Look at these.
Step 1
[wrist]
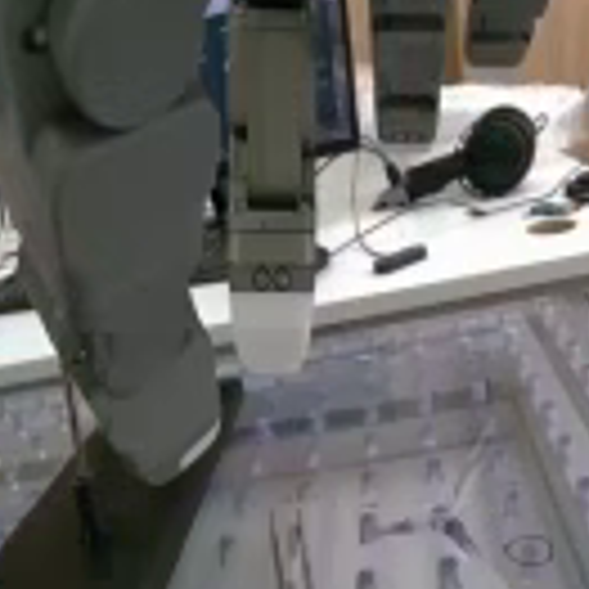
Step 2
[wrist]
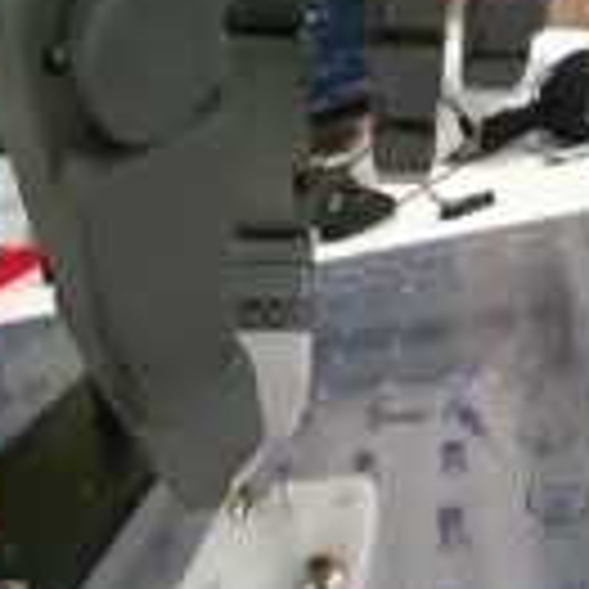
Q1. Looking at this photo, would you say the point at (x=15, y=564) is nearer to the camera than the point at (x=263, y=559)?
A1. No

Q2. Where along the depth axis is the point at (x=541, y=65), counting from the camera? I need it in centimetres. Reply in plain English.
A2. Roughly 91.4 cm.

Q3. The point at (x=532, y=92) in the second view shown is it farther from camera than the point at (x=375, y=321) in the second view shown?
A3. Yes

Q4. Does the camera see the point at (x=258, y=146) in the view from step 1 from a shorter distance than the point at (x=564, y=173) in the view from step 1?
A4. Yes

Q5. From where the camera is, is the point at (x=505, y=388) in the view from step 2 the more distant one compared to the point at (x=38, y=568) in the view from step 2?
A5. Yes

